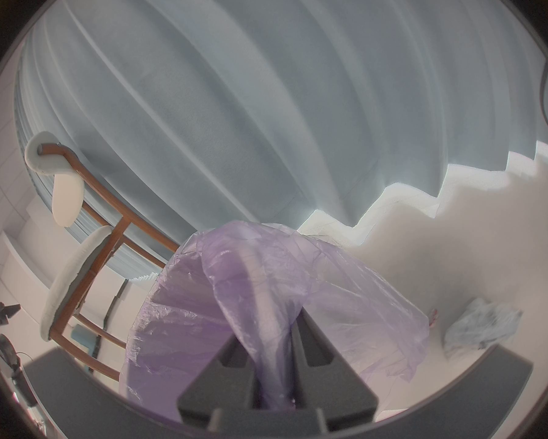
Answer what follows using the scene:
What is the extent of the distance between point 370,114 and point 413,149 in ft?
0.38

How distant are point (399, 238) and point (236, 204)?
1.296ft

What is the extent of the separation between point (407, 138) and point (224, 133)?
1.252 ft

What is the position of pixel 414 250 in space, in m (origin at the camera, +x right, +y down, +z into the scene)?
(0.288, 0.061, 0.253)

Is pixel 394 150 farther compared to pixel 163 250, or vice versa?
pixel 163 250

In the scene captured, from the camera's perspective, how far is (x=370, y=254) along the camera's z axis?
0.32 meters

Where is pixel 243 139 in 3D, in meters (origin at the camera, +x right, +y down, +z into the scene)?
(-0.067, -0.176, 0.328)

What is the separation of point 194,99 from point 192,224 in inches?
13.43

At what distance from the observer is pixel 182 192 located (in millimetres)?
407

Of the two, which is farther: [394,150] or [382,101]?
[394,150]

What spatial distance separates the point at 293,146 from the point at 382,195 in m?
0.28

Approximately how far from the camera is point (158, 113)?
249mm

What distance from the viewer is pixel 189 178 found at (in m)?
0.39

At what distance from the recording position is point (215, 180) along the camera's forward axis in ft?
1.16

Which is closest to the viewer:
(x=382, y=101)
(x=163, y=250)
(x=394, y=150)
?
(x=382, y=101)

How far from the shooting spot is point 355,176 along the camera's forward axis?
0.32 m

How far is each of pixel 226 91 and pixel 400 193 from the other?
1.575 ft

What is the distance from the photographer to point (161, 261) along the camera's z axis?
654 millimetres

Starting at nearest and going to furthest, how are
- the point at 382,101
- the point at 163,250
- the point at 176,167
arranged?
the point at 382,101, the point at 176,167, the point at 163,250

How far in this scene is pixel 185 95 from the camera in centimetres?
24.7

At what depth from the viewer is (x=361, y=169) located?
31.6cm

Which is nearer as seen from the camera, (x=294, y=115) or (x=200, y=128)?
(x=294, y=115)

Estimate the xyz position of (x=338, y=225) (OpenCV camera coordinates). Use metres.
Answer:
(0.180, 0.017, 0.427)
